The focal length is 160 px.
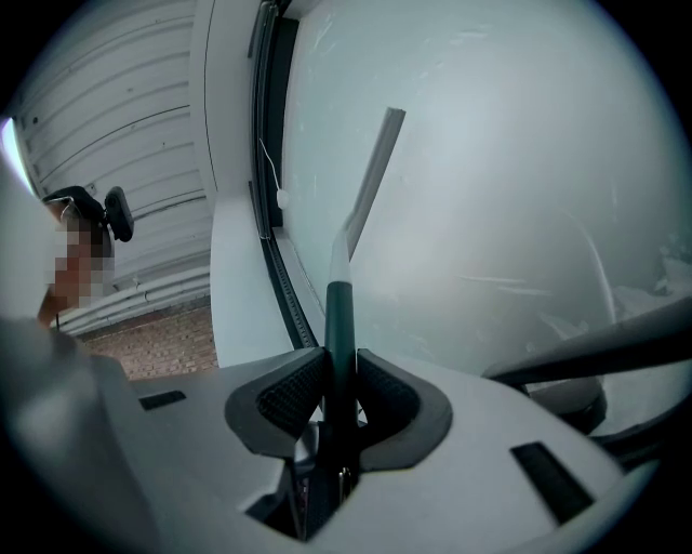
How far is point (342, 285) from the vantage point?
11.5cm

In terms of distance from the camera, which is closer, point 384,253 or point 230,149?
point 384,253

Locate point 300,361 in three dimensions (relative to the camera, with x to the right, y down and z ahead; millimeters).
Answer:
(-22, 46, 75)

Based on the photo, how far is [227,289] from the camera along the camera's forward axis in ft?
1.817

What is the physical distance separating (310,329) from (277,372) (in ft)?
1.425

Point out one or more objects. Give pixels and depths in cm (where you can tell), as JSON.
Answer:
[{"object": "handle", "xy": [343, 326], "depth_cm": 10.3}, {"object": "blade", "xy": [373, 174]}, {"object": "glass", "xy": [519, 196]}]

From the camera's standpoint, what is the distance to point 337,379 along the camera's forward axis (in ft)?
0.293

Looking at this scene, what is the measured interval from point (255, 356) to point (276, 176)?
0.621 meters

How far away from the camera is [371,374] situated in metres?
0.079

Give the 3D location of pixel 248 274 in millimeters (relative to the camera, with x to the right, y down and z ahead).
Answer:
(-388, 8, 610)

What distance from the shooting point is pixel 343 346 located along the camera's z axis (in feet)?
0.321

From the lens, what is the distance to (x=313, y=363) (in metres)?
0.084

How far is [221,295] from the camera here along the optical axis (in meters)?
0.533

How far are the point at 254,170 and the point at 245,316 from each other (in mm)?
506

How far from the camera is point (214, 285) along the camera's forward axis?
55.3cm

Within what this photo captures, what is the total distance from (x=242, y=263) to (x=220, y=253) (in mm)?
145

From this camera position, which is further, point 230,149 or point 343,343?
point 230,149

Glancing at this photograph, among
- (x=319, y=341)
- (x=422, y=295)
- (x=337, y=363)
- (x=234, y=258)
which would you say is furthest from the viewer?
(x=234, y=258)
